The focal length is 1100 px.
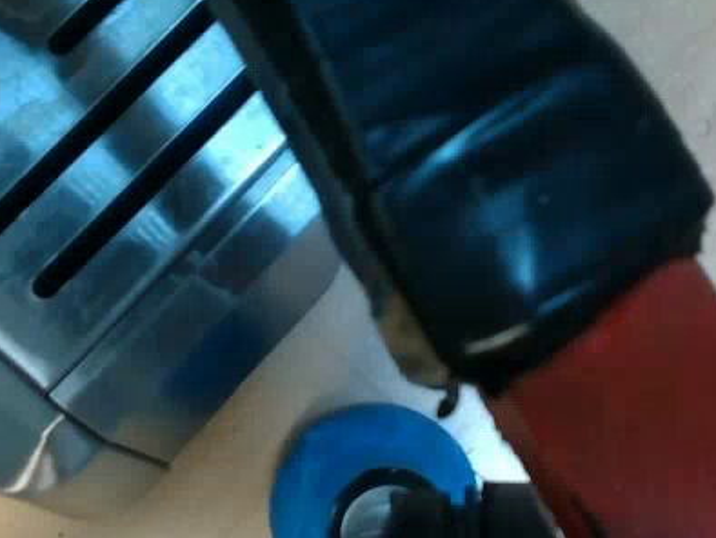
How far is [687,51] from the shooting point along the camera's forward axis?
0.295 metres

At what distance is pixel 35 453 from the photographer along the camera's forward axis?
0.216 metres

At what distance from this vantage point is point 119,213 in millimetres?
223

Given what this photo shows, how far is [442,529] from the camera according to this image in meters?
0.102

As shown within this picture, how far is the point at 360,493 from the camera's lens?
10.02 inches

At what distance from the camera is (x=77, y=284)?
21.9cm

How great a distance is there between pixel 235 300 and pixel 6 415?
1.99 inches

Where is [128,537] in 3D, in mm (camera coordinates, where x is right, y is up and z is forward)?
(-55, -64, 267)

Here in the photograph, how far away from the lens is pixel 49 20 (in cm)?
22.6

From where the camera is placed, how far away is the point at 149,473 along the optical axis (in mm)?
256

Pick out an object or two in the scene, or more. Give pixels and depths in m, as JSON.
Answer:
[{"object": "blue tamper", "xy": [318, 497], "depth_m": 0.255}, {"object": "slotted metal drip tray", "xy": [91, 131], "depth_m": 0.225}]

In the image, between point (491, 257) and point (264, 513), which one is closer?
point (491, 257)

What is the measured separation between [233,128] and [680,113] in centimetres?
13.0

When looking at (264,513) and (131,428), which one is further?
(264,513)

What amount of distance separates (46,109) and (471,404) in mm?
123

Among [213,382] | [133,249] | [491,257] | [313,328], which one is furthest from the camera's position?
[313,328]

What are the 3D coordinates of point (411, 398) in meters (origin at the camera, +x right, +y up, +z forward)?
(0.013, -0.033, 0.276)

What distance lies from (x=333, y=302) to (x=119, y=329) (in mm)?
71
